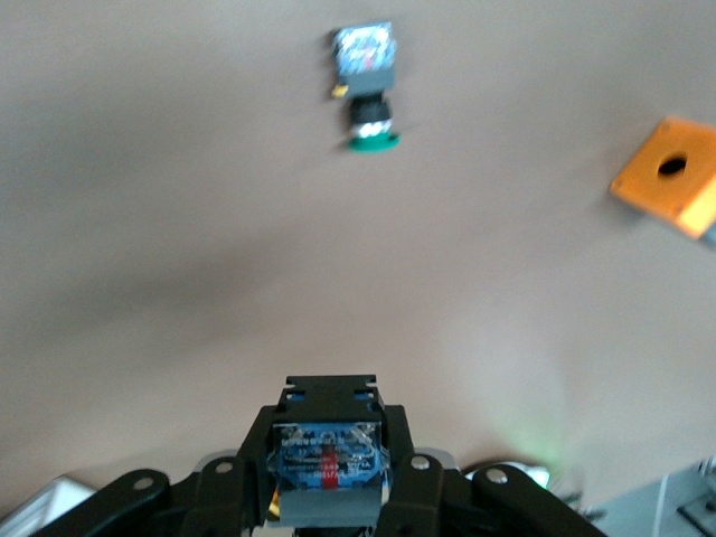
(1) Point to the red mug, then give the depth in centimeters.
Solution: Not in frame.
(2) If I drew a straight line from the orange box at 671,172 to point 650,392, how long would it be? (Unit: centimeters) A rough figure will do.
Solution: 37
